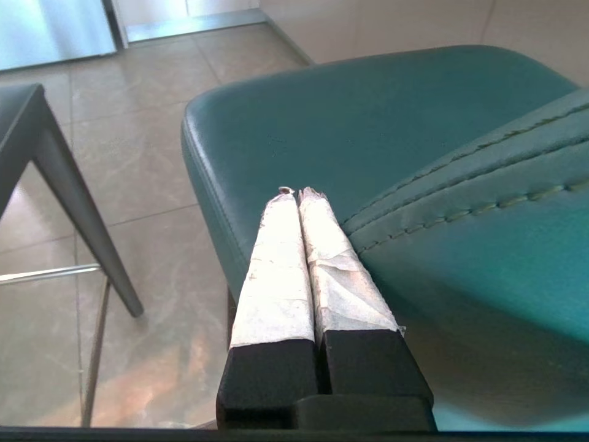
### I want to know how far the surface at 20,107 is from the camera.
17.1 inches

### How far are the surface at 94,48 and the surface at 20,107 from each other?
65.0 inches

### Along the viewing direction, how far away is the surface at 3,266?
37.7 inches

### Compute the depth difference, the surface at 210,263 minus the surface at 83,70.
-26.9 inches

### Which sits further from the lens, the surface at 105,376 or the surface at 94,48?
the surface at 94,48

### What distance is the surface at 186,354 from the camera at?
33.0 inches

